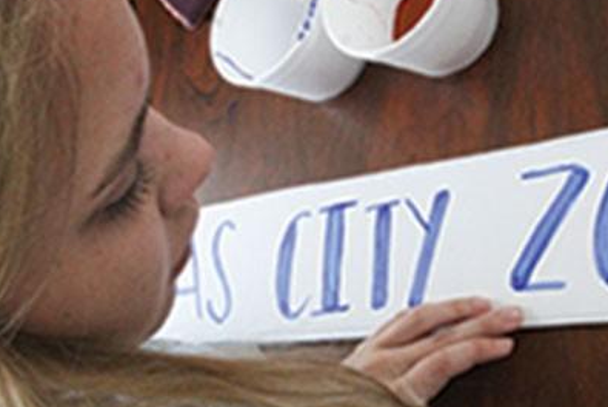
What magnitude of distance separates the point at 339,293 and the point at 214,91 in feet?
0.58

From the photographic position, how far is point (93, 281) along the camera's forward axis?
1.55 feet

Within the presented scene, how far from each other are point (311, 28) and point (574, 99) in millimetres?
163

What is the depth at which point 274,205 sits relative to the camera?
69cm

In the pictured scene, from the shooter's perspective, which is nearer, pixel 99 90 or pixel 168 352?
pixel 99 90

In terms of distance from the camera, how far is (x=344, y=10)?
0.61m

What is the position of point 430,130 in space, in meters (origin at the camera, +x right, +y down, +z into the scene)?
(0.07, -0.04, 0.62)

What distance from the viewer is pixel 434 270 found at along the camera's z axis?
0.61 m

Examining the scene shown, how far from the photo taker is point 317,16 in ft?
2.07

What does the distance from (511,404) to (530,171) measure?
0.12 meters

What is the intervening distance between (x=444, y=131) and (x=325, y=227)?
0.32ft

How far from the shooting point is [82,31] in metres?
0.46

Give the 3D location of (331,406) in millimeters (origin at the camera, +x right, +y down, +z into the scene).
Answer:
(15, 107, 561)

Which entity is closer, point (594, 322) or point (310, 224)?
point (594, 322)

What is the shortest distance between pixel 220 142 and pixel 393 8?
16 centimetres

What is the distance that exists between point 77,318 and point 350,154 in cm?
23

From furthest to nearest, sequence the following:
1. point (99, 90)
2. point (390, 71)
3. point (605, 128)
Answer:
point (390, 71), point (605, 128), point (99, 90)

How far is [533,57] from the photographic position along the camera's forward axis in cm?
58

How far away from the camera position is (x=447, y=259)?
604 millimetres

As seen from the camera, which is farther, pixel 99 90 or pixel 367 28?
pixel 367 28

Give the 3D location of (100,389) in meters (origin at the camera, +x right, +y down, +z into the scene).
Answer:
(-0.09, 0.08, 0.48)

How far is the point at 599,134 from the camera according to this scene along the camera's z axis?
55 centimetres

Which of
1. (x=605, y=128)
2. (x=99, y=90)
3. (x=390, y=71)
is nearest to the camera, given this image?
(x=99, y=90)
